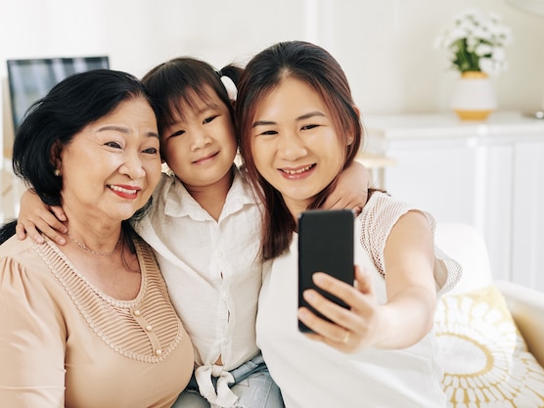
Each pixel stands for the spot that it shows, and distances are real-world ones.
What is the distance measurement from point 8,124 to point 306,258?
2167 mm

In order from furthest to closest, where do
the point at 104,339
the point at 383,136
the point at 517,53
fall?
the point at 517,53 > the point at 383,136 > the point at 104,339

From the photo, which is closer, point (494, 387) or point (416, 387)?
point (416, 387)

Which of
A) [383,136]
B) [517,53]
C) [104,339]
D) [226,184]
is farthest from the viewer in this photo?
[517,53]

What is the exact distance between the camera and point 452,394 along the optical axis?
1860 mm

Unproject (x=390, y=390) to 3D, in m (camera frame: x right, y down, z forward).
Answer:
(0.20, 0.32, 1.46)

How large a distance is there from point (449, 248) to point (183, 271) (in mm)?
773

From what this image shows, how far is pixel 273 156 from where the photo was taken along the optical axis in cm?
148

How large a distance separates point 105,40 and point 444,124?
129 cm

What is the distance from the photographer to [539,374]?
76.8 inches

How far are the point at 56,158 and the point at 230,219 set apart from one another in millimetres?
348

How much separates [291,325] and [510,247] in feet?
6.68

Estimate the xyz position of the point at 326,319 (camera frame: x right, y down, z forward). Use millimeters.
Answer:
(66, 140, 1031)

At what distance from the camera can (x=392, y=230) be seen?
1377mm

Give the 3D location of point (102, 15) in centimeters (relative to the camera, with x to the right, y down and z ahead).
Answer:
(-61, -68, 307)

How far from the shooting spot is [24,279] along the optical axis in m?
1.36

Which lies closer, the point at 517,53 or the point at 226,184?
the point at 226,184

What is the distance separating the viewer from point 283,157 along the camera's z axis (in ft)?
4.78

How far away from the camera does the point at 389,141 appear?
121 inches

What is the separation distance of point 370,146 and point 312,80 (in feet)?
5.69

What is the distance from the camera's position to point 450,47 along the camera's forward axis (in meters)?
3.40

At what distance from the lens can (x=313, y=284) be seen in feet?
3.44
